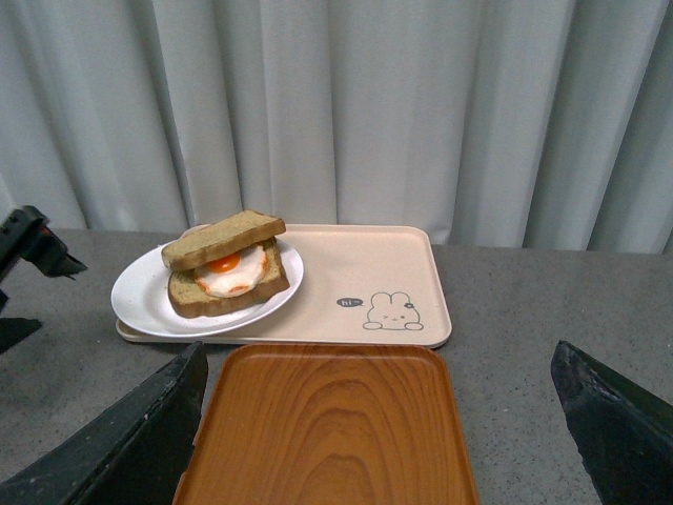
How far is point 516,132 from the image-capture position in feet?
1.815

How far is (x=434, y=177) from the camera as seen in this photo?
0.595 metres

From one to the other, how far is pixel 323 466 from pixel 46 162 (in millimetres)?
619

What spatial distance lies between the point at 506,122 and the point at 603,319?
0.900ft

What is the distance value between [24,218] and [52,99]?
35.1 centimetres

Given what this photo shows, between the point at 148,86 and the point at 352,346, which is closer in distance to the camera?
the point at 352,346

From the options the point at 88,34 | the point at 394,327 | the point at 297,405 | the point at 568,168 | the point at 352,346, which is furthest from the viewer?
the point at 568,168

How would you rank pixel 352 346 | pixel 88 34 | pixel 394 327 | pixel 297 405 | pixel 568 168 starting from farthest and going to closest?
pixel 568 168, pixel 88 34, pixel 394 327, pixel 352 346, pixel 297 405

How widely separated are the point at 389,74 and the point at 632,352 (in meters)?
0.427

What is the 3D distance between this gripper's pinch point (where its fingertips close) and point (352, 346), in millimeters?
346

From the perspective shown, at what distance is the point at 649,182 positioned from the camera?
0.569m

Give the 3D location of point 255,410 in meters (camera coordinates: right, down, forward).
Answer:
(-0.075, 0.140, 0.381)

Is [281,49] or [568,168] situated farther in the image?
[568,168]

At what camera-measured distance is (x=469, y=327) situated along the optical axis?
478mm

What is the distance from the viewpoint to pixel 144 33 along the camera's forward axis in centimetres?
54.2

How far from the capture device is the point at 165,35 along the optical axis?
51.5cm

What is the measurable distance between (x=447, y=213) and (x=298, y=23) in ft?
1.067

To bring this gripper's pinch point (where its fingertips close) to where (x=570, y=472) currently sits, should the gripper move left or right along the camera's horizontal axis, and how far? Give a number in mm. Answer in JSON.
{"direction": "right", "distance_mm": 178}

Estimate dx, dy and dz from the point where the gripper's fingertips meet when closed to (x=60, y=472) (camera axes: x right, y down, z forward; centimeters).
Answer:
(-4.9, 0.9, -3.9)

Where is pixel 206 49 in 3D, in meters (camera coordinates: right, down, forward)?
(-0.166, -0.264, 0.529)

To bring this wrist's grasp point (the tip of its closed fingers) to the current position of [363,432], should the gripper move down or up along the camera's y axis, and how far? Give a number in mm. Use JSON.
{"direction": "down", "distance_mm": 128}

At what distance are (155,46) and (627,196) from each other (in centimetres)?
68.6

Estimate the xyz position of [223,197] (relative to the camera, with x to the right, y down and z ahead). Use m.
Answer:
(-0.173, -0.092, 0.637)

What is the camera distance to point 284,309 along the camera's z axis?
50.6 centimetres

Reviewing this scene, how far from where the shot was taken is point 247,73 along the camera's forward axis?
55.6 cm

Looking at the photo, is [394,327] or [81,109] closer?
[394,327]

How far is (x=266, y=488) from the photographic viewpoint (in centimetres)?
32.0
